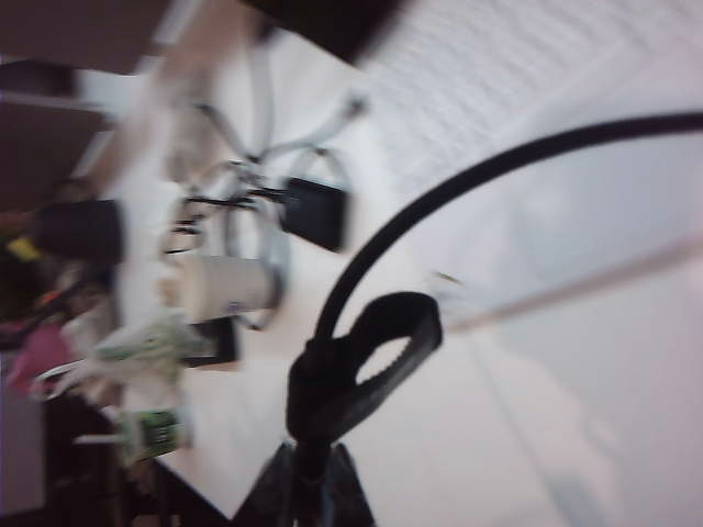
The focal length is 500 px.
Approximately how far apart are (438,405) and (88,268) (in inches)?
43.25

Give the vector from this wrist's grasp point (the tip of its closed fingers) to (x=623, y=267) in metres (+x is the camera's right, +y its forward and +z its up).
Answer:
(0.139, 0.150, 0.034)

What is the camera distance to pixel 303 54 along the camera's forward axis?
446mm

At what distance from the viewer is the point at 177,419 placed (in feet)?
2.653

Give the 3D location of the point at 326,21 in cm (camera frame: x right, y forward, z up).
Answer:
(-2.3, 36.7, 17.6)

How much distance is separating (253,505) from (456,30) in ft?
0.955

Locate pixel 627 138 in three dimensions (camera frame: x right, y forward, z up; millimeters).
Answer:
(125, 232, 57)

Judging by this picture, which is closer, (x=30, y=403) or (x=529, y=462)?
(x=529, y=462)

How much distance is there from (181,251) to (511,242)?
586 mm

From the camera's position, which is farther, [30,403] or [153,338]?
[30,403]

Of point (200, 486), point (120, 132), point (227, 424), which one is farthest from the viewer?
point (120, 132)

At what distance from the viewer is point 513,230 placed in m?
0.285

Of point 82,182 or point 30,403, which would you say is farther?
point 30,403

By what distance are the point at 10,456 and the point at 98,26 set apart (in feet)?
13.353

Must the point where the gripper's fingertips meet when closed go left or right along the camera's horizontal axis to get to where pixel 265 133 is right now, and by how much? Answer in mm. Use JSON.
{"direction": "left", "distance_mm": 87}

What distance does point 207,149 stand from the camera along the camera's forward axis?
64.1cm

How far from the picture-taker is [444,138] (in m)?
0.318

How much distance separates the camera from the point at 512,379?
0.993 feet

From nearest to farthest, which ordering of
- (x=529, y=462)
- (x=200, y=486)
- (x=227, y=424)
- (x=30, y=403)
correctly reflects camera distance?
(x=529, y=462)
(x=227, y=424)
(x=200, y=486)
(x=30, y=403)

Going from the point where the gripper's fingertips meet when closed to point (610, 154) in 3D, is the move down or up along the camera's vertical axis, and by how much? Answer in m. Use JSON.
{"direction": "up", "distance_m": 0.088}

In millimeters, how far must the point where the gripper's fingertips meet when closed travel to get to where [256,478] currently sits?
563

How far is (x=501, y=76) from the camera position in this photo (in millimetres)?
279

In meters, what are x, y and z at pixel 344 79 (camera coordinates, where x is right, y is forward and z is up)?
(-0.011, 0.395, 0.144)

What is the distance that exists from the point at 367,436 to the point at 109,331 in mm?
992

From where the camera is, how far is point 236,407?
0.634 meters

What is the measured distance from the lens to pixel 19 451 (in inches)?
146.08

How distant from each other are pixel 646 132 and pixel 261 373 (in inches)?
18.24
